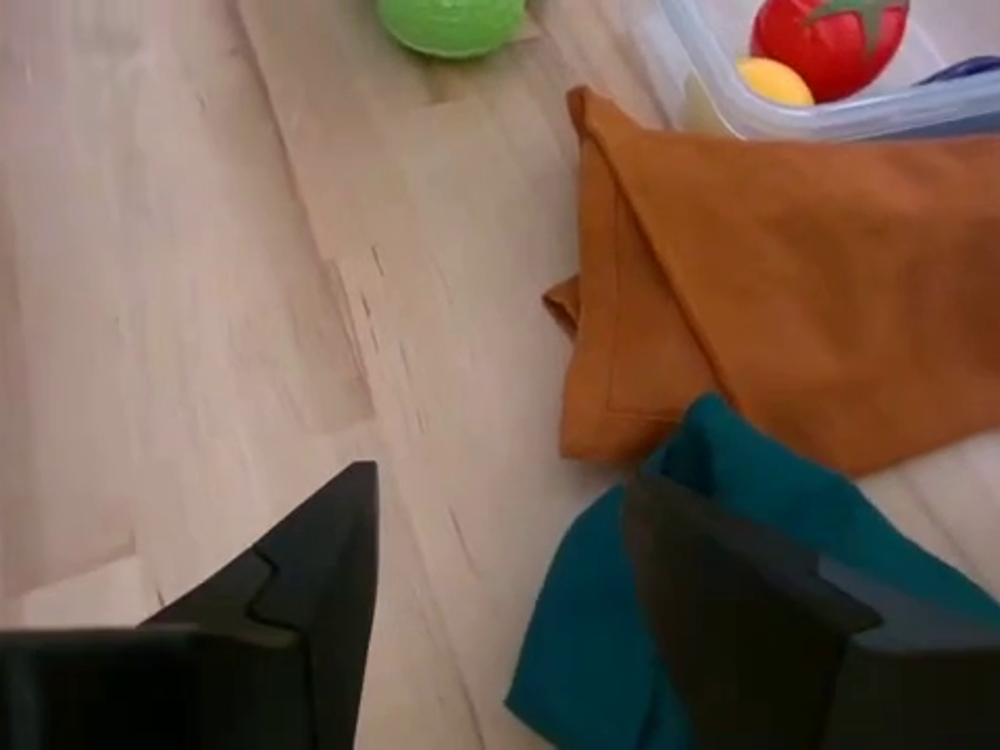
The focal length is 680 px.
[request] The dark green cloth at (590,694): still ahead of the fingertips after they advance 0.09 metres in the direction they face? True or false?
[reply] false
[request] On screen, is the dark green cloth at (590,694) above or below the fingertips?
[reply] The dark green cloth at (590,694) appears below the fingertips in the photo.
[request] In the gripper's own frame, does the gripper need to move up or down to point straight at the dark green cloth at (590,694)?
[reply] It's down.
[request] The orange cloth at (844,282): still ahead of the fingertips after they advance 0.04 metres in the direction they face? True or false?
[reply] true
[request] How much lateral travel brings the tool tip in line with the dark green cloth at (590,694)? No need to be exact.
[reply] 3 centimetres right or so.
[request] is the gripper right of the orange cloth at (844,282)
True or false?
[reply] false
